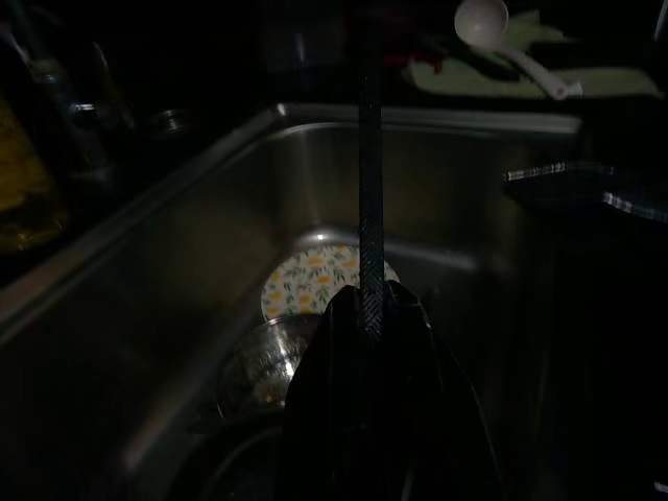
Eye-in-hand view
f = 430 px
Give me the range from the camera to the floral plate.
I'd estimate 0.569 m.
Can you tell how far the thin black rod at (370,188) is from the camera?
It's roughly 0.096 m from the lens.
I wonder if the surface at (265,437) is further away from the camera than the surface at (498,271).
no
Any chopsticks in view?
no
